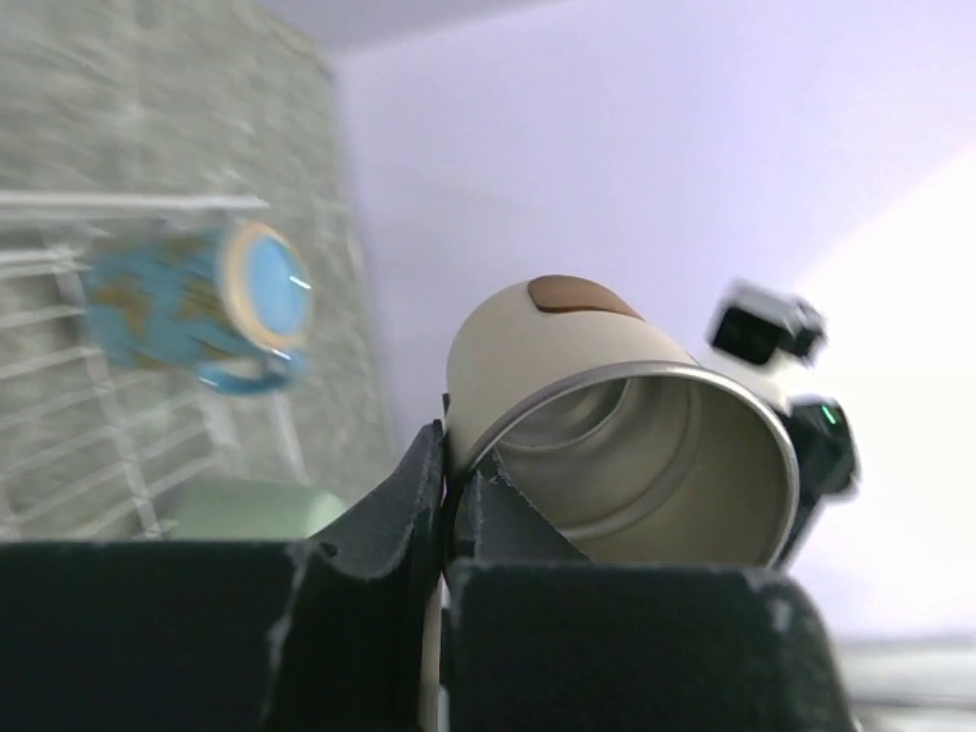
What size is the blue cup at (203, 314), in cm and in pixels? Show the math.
Actual span ≈ 14.7 cm
Endpoints: (90, 331), (310, 299)
Span in the image = √((310 - 90)² + (331 - 299)²) = 222 px
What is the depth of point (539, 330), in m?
0.14
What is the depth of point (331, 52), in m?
0.83
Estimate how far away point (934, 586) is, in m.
0.87
